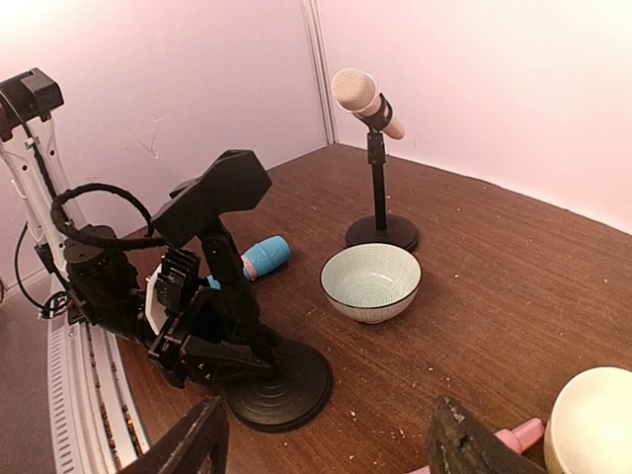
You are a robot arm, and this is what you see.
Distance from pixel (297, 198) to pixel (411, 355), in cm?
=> approx. 42.4cm
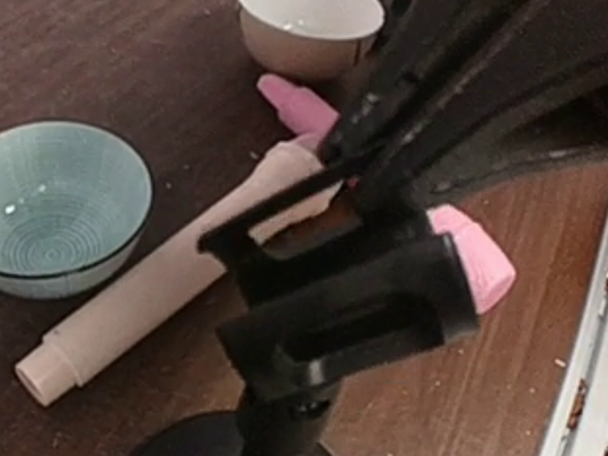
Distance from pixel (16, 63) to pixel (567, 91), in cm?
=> approx. 47.0cm
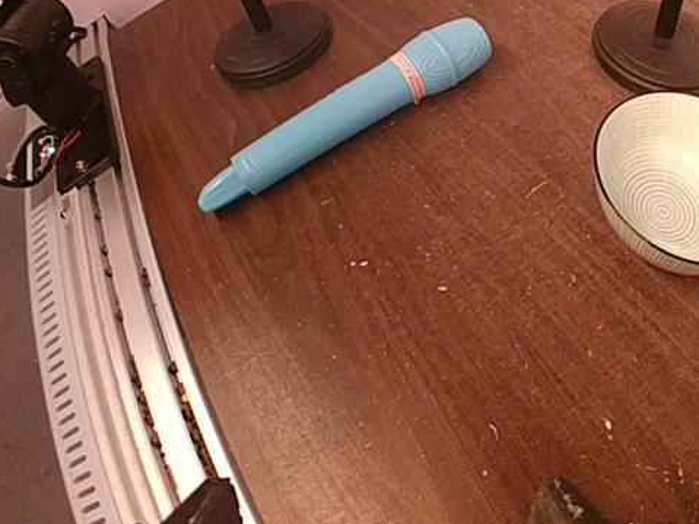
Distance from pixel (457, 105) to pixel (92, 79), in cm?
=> approx. 40.0cm
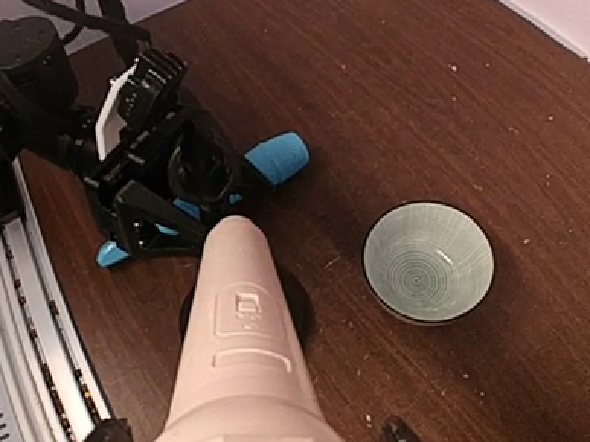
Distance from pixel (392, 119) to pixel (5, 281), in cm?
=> approx. 46.3cm
